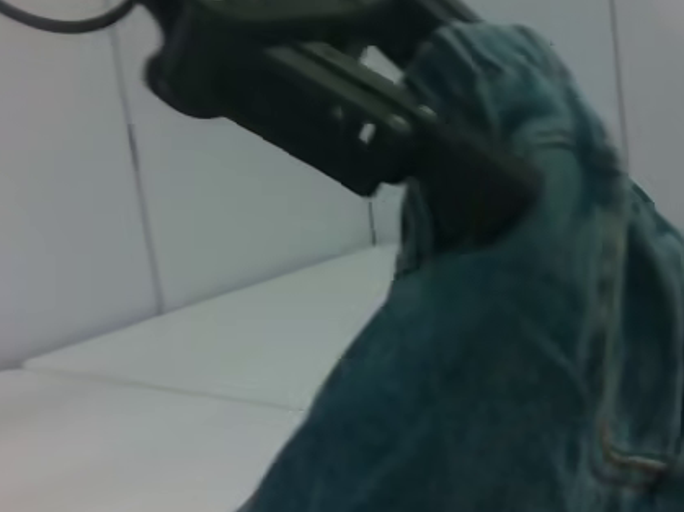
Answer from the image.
**Question:** I'm trying to figure out if the point at 7,450 or the point at 10,322 is closer to the camera. Which?
**Answer:** That would be the point at 7,450.

**Question:** Between the point at 389,211 and the point at 84,2, which is nearer the lens?
**Answer:** The point at 84,2 is closer to the camera.

**Question:** Could you figure out which of the point at 637,70 and the point at 147,476 is farther away?
**Answer:** The point at 637,70 is further away.

**Question:** Length of the straight line joining the point at 147,476 and the point at 7,450 in centimeters?
**Answer:** ~14.8 centimetres

